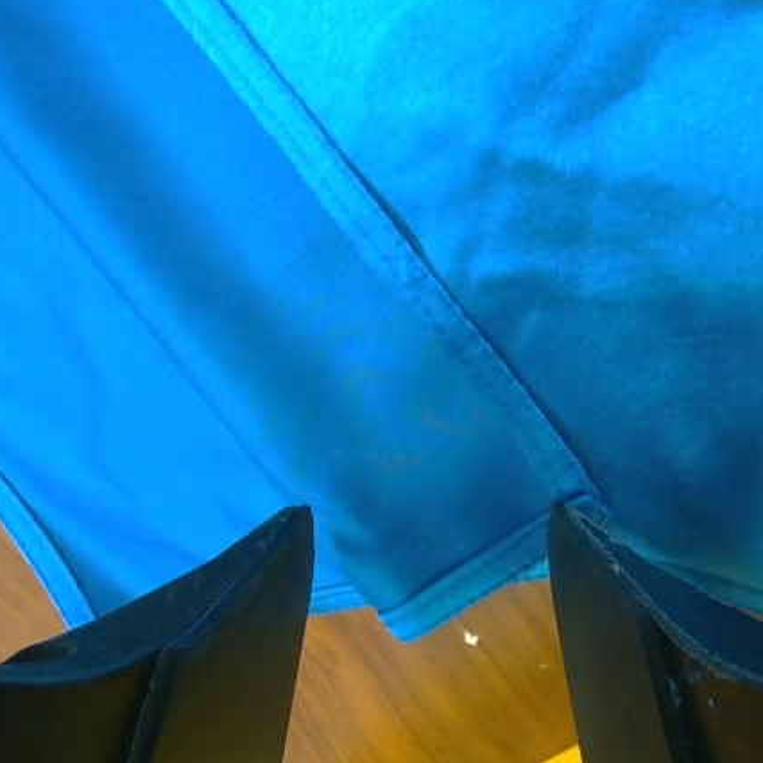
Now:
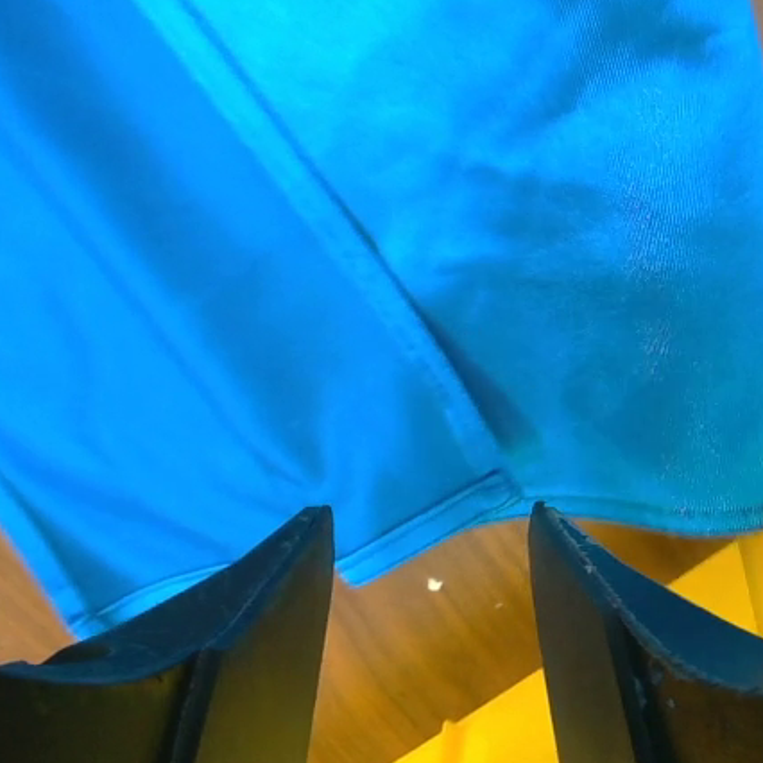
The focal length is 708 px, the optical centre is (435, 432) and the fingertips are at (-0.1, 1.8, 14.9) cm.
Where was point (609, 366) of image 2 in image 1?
[688, 406]
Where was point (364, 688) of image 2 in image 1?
[398, 740]
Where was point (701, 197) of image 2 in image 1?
out of view
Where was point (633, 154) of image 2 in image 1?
[718, 140]
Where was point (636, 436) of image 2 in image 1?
[724, 494]
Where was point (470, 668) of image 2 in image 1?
[512, 730]
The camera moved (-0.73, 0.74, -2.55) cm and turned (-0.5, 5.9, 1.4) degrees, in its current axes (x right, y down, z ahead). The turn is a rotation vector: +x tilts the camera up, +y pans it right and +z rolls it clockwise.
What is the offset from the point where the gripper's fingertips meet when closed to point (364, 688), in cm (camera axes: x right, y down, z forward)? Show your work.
Match in image 1: (398, 740)
Lens distortion: small
Without the rotation = (398, 740) rotated by (0.5, -5.9, -1.4) degrees = (332, 737)
Parallax in y = 737 - 688 = 49 px
Pixels from centre = 737 - 432 = 305 px
Depth = (focal length × move down - pixels from centre × move ahead) / parallax = (708 × 0.74 - 305 × (-2.55)) / 49 = (523.92 - (-777.75)) / 49 = 1301.67 / 49 = 26.6 cm
Right of the camera = (x - centre x) × depth / focal length = (364 - 435) × 26.6 / 708 = -2.7 cm
Down from the camera = (y - centre y) × depth / focal length = (688 - 432) × 26.6 / 708 = 9.6 cm
Offset = (right, down, depth) - fingertips = (-2.7, 9.6, 26.6) - (-0.1, 1.8, 14.9) = (-2.6, 7.8, 11.7) cm
Between the fingers? no
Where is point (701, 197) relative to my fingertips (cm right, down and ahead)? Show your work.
Match in image 1: out of view, so can't triangulate
Estimated depth ≈ 14.4 cm
Right of the camera = (x - centre x) × depth / focal length = (701 - 435) × 14.4 / 708 = 5.4 cm
Down from the camera = (y - centre y) × depth / focal length = (197 - 432) × 14.4 / 708 = -4.8 cm
Offset = (right, down, depth) - fingertips = (5.4, -4.8, 14.4) - (-0.1, 1.8, 14.9) = (5.5, -6.6, -0.5) cm
Between the fingers? no
